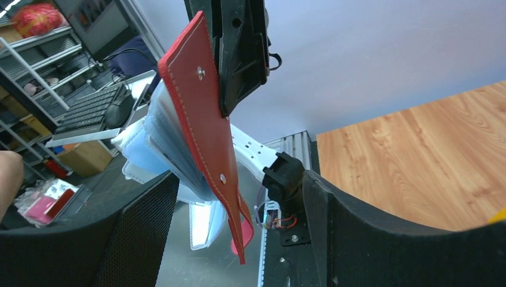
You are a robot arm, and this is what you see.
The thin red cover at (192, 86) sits 56 mm from the gripper's fingertips.
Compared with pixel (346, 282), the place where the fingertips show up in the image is higher.
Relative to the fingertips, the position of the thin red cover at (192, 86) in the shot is higher.
